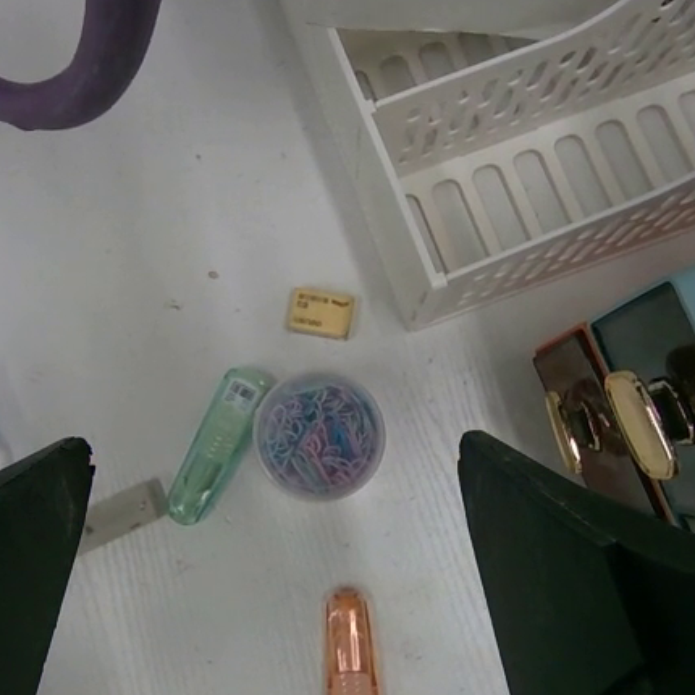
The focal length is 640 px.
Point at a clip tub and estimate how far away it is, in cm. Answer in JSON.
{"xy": [320, 437], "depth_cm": 29.1}
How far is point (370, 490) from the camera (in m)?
0.330
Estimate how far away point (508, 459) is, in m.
0.123
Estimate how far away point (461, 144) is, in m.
0.338
